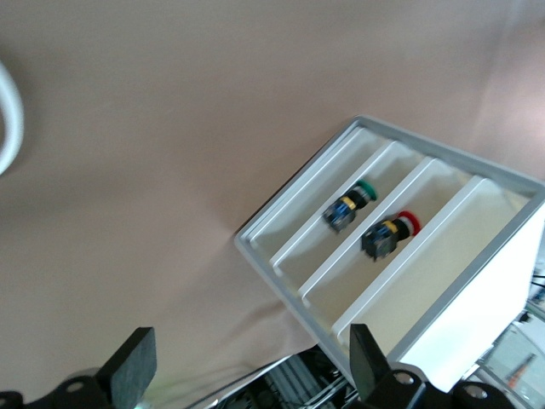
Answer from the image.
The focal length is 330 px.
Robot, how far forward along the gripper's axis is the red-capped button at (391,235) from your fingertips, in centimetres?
25.1 cm ahead.

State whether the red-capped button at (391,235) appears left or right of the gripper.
Should be right.

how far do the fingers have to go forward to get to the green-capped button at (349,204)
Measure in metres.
Roughly 0.288 m ahead of the tips.

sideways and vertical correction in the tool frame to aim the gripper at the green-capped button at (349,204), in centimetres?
Move 11.0 cm to the right and 4.2 cm up.

